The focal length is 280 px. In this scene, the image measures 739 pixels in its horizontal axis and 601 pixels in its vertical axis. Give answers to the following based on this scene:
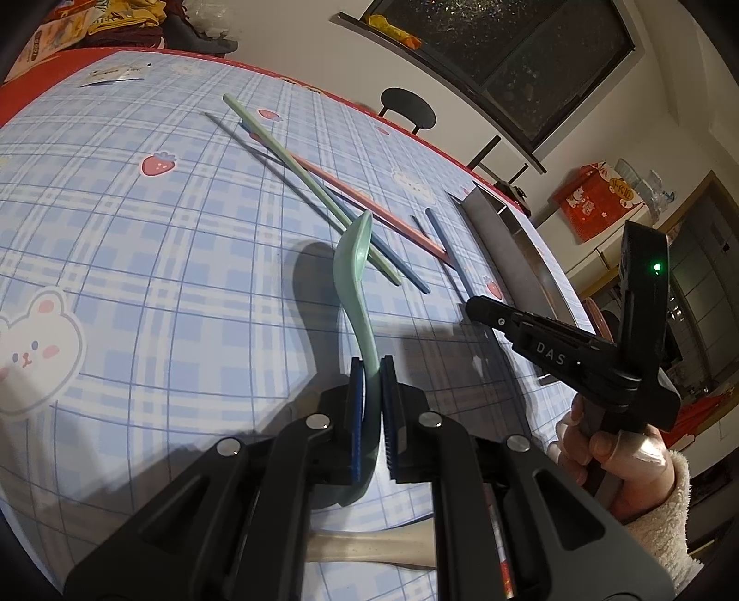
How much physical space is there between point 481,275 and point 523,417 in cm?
15.4

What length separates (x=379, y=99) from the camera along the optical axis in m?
1.050

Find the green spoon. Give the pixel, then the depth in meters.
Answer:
(354, 259), 0.129 meters

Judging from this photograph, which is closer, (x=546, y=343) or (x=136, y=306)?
(x=136, y=306)

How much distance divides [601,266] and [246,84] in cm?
218.4

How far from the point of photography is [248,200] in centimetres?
16.2

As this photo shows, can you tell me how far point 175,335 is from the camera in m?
0.097

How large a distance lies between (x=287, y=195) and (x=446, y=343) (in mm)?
152

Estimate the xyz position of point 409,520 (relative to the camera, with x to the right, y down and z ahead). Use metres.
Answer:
(0.019, 0.106, 0.103)

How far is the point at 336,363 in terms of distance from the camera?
0.135 m

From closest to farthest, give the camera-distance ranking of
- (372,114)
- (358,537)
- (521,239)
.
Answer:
(358,537), (521,239), (372,114)

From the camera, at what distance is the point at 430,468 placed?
63 millimetres

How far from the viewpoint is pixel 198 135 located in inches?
6.67

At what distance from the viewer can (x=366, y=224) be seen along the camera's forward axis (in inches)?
5.59

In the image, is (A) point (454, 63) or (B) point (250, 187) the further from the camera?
(A) point (454, 63)

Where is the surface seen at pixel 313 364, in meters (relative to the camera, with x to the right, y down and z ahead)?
(-0.026, 0.031, 0.128)

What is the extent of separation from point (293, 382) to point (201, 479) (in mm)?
70

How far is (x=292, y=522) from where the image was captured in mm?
40
